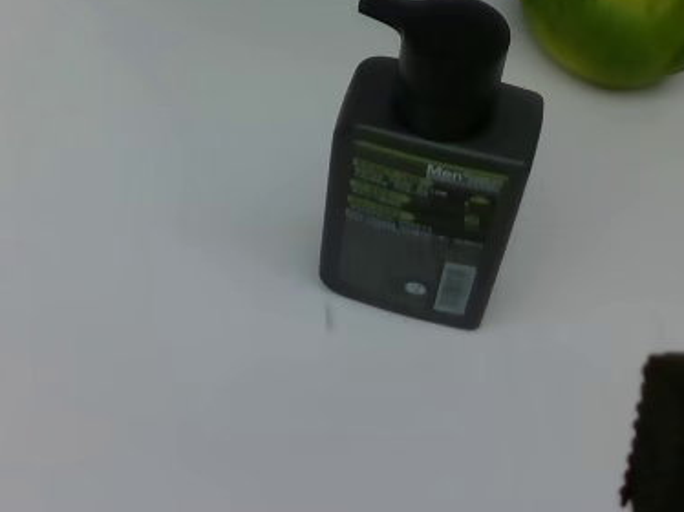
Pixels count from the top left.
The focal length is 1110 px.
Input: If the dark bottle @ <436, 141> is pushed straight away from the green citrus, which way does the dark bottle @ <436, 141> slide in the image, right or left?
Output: left
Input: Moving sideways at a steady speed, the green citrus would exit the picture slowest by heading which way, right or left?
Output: left
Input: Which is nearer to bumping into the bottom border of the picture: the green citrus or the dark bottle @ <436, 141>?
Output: the dark bottle
